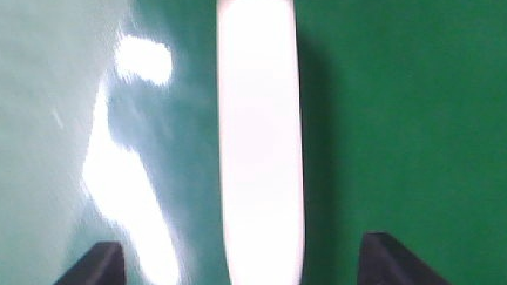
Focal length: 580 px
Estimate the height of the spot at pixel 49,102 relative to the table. Its height is 0.0 cm.
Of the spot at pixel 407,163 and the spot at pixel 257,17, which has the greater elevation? The spot at pixel 257,17 is higher.
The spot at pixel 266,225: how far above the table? Its height is 5.7 cm.
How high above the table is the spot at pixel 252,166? It's 5.5 cm up.
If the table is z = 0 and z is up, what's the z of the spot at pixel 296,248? It's 5.9 cm up.
